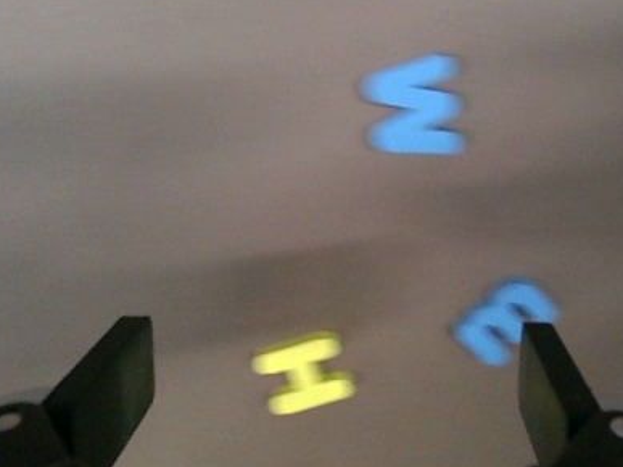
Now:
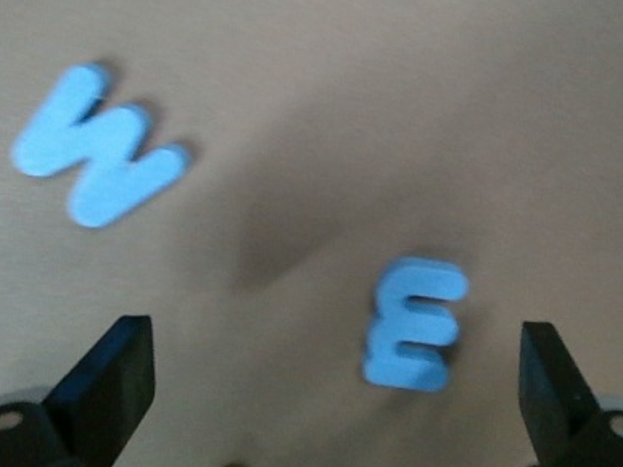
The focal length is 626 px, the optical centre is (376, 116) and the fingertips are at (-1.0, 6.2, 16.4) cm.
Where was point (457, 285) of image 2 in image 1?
[533, 300]
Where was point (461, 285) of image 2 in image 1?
[535, 300]
